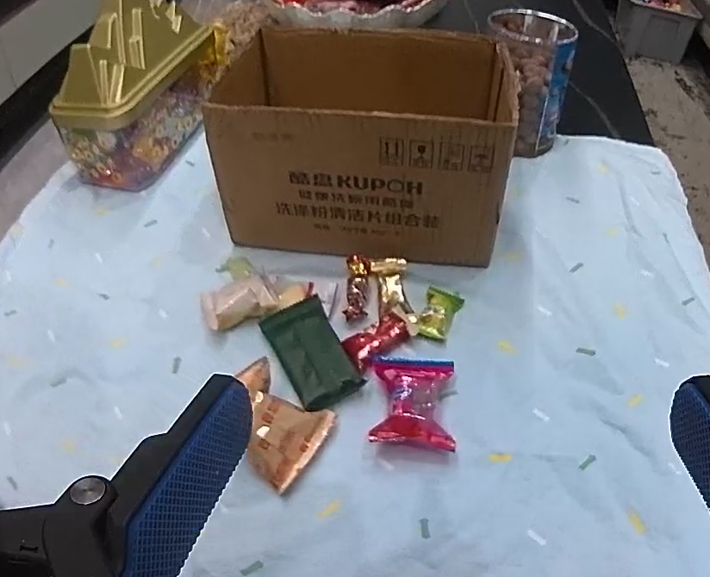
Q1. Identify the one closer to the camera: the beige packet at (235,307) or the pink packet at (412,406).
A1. The pink packet, I think.

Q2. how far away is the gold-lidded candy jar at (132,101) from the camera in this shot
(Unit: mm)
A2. 475 mm, roughly.

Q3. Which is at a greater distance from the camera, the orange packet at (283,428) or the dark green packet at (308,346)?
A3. The dark green packet, it's more distant.

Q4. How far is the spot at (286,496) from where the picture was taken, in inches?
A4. 13.2 in or so.

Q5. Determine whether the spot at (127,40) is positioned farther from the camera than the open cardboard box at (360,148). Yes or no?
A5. Yes.

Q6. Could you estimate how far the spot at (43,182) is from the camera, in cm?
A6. Depth: 123.4 cm.

